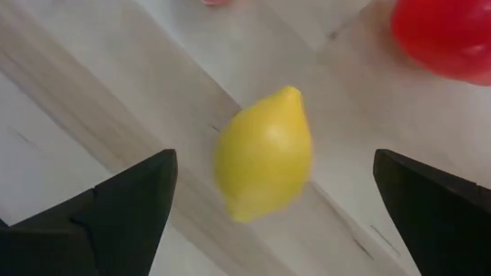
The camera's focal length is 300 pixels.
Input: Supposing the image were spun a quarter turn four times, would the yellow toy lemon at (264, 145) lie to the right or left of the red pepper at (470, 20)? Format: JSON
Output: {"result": "left"}
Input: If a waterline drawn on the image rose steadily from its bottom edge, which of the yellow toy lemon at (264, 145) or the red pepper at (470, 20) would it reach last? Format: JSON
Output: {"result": "the red pepper"}
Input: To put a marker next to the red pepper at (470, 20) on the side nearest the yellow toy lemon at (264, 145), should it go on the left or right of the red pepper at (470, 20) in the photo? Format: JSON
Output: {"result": "left"}
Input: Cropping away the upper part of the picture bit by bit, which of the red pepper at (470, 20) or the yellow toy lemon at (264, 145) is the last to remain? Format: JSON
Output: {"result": "the yellow toy lemon"}
